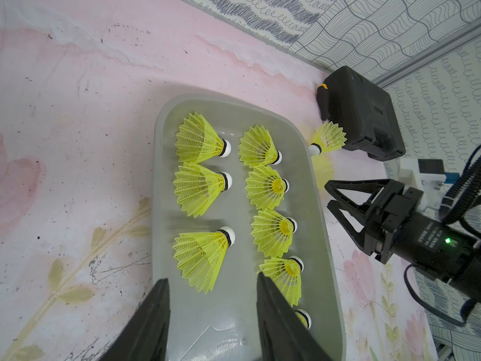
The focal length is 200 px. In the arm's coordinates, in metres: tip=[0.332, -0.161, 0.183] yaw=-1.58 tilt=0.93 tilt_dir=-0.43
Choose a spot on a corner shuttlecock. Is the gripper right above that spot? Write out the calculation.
Corner shuttlecock: at (199, 144)
Where the gripper would land: (144, 270)
Error right in the image ≈ 0.041 m
Error up in the image ≈ 0.136 m
Image right, in the arm's axes = (cos(yaw), sin(yaw)) = (cos(-1.58), sin(-1.58)) = (-0.009, -1.000)
Image up, in the arm's axes = (-sin(yaw), cos(yaw)) = (1.000, -0.009)
Move = error right * image right + error up * image up = 0.041 * (-0.009, -1.000) + 0.136 * (1.000, -0.009) = (0.136, -0.042) m
New position = tip + move = (0.332, -0.161) + (0.136, -0.042) = (0.468, -0.203) m
Length of the move = sqrt(0.136^2 + (-0.042)^2) = 0.142 m
Lined up (within 0.02 m)? 0.142 >= 0.02, so no
